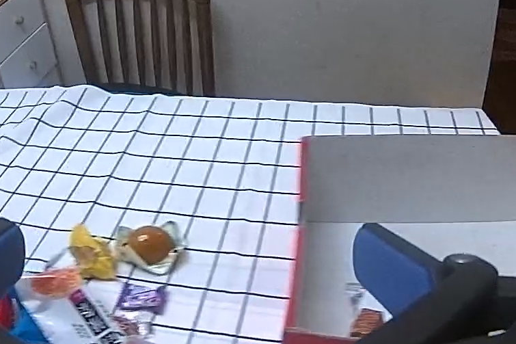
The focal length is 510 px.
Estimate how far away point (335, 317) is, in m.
0.388
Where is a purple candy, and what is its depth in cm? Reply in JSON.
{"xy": [142, 298], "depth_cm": 42.3}
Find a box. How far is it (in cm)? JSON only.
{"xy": [462, 184], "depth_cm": 43.0}
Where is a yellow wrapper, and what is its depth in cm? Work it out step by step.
Pixel: (93, 249)
Opposite edges: (78, 224), (104, 280)
Span in pixels = √((104 − 78)² + (280 − 224)²) = 62 px
Physical span ≈ 5.7 cm
Depth = focal length × physical span ÷ span in pixels = 510 × 5.7 ÷ 62 = 46.9 cm
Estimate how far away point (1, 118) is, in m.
0.724
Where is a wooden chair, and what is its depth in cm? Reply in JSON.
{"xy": [141, 27], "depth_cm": 134.6}
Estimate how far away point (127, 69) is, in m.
1.422
